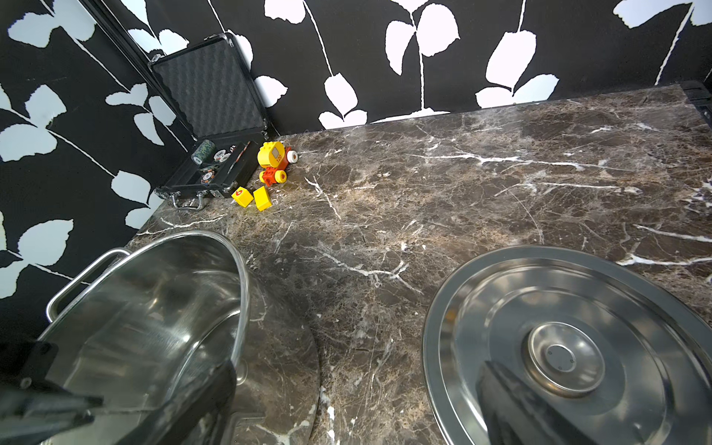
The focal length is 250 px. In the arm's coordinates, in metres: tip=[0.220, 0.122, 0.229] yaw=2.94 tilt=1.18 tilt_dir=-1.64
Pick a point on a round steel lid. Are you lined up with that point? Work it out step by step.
Round steel lid: at (599, 340)
Spot straight below the gripper: (419, 422)
Error right in the picture ≈ 0.179 m
Error up in the picture ≈ 0.056 m
Picture right, in the arm's axes = (cos(yaw), sin(yaw)) = (cos(2.94), sin(2.94)) = (-0.980, 0.200)
Picture up, in the arm's axes = (-sin(yaw), cos(yaw)) = (-0.200, -0.980)
Move = error right × picture right + error up × picture up = 0.179 × (-0.980, 0.200) + 0.056 × (-0.200, -0.980) = (-0.187, -0.019) m
Target = tip + move = (0.220, 0.122) + (-0.187, -0.019) = (0.033, 0.103) m
Length of the move = √((-0.187)² + (-0.019)²) = 0.188 m
Lined up (within 0.02 m)? 0.188 ≥ 0.02, so no
